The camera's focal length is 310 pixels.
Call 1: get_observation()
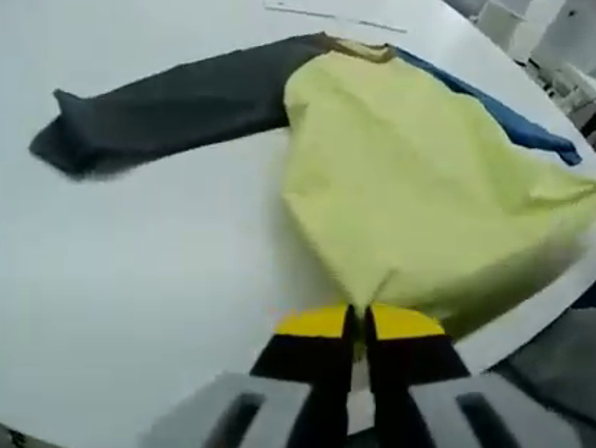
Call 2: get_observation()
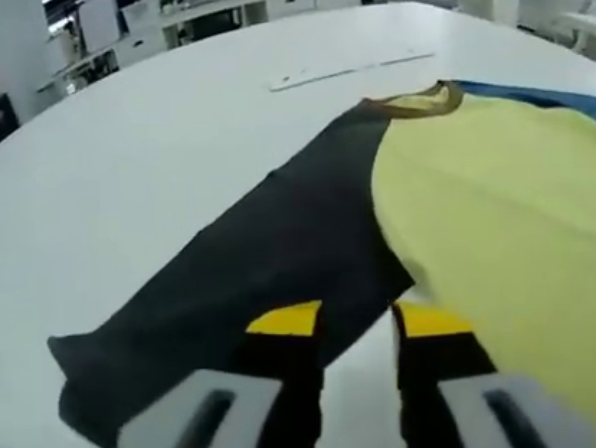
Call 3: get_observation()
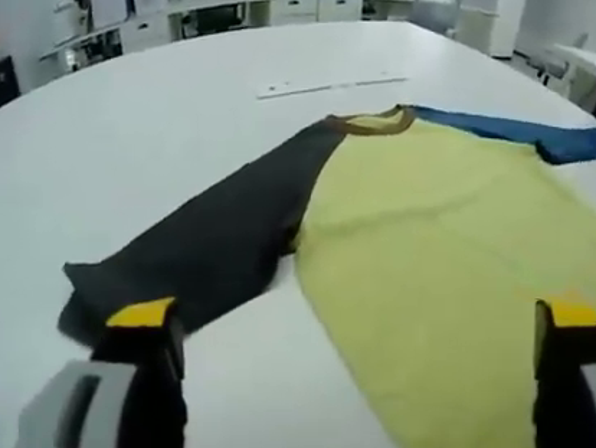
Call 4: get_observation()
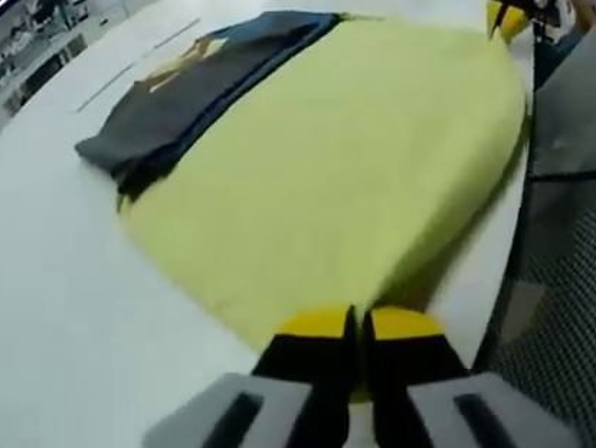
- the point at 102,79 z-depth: 43.6 cm
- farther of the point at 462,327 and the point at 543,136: the point at 543,136
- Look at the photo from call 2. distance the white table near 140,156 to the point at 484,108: 41.0 cm
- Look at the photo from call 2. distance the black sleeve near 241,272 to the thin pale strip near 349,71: 35.0 cm
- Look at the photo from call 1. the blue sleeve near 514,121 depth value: 38.7 cm
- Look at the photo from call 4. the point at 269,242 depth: 17.6 cm
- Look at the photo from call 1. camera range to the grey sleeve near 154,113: 25.3 cm
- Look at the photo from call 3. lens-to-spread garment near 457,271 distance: 23.1 cm
